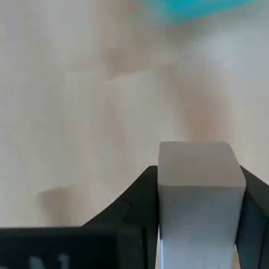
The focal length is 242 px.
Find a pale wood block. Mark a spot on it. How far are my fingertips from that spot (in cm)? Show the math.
Where the fingertips would meet: at (188, 176), depth ≈ 10.9 cm
Pale wood block: at (194, 175), depth ≈ 8.0 cm
Ahead = object depth − fingertip depth = 8.0 − 10.9 = -2.9 cm
Right of the fingertips ≈ -0.1 cm
Down from the fingertips ≈ -0.5 cm
Total distance = √(ahead² + right² + down²) = √((-2.9)² + (-0.1)² + (-0.5)²) = 2.9 cm
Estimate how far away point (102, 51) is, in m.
0.187
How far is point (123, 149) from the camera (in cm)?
20.3
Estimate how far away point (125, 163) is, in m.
0.205
